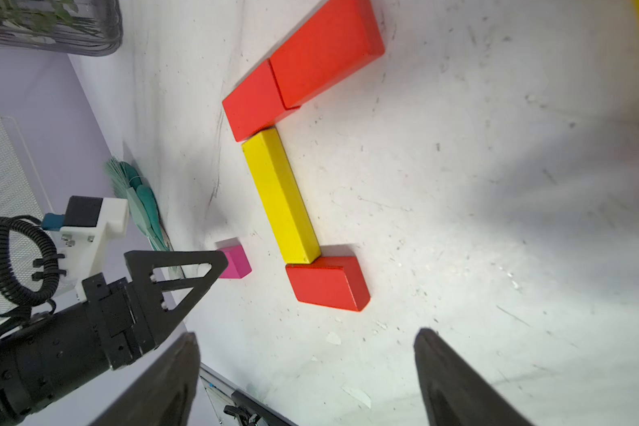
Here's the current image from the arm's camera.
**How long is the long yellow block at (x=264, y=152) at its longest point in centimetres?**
approximately 8.9 cm

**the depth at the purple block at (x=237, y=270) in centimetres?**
approximately 27.1 cm

